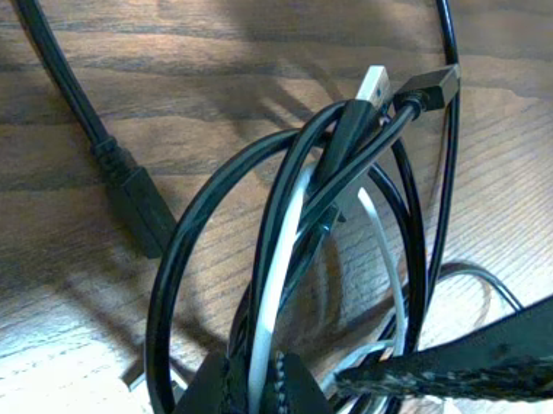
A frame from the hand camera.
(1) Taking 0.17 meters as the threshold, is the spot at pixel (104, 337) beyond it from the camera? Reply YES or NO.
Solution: NO
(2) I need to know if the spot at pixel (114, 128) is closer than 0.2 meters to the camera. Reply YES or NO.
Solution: YES
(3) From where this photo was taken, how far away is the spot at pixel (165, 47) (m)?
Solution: approx. 0.121 meters
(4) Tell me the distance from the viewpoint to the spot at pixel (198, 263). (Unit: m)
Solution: approx. 0.132 meters
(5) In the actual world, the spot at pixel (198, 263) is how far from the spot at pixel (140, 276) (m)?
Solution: approx. 0.018 meters
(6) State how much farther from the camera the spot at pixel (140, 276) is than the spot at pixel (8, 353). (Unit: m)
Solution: approx. 0.020 meters
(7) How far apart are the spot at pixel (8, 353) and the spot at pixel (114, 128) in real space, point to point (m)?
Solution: approx. 0.057 meters
